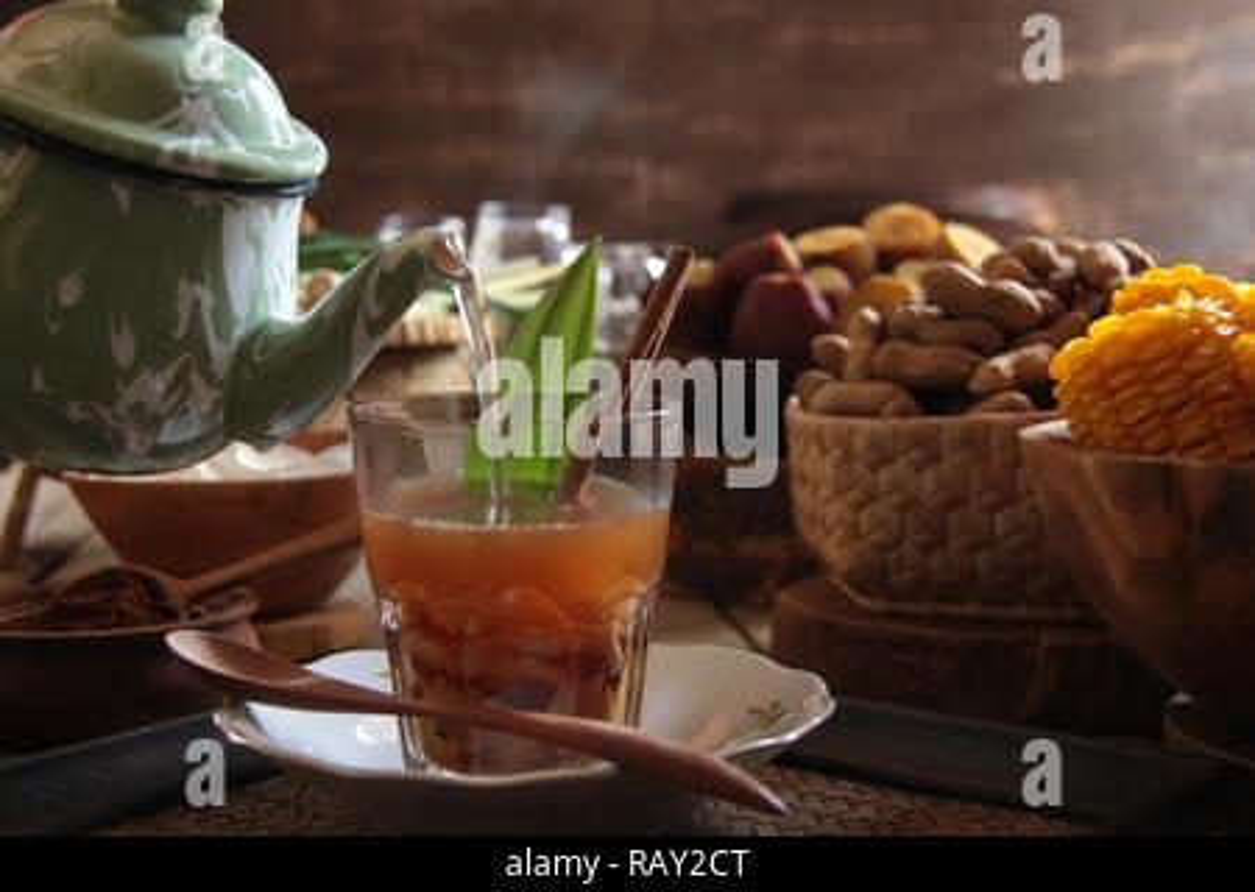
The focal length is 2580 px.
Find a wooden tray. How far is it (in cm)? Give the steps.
Pixel: (969, 664)
Edges: (773, 628), (1167, 698)
Size in the image = sqrt((1167 - 773)^2 + (698 - 628)^2) = 400 px
Physical size ≈ 12.6 cm
Depth = focal length * physical size / size in the image = 2580 * 12.6 / 400 = 81.3 cm
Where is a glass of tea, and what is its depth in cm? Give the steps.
Pixel: (508, 578)
Edges: (447, 397), (570, 765)
Size in the image = sqrt((570 - 447)^2 + (765 - 397)^2) = 388 px
Physical size ≈ 10.4 cm
Depth = focal length * physical size / size in the image = 2580 * 10.4 / 388 = 69.2 cm
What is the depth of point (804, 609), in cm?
85.7
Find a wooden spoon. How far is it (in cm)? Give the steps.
Pixel: (534, 726)
Edges: (165, 642), (785, 809)
Size in the image = sqrt((785 - 165)^2 + (809 - 642)^2) = 642 px
Physical size ≈ 16.4 cm
Depth = focal length * physical size / size in the image = 2580 * 16.4 / 642 = 65.9 cm
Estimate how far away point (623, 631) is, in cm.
70.5
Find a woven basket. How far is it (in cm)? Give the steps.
Pixel: (927, 514)
Edges: (790, 447), (1089, 609)
Size in the image = sqrt((1089 - 790)^2 + (609 - 447)^2) = 340 px
Physical size ≈ 11.1 cm
Depth = focal length * physical size / size in the image = 2580 * 11.1 / 340 = 84.2 cm
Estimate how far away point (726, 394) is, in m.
1.012
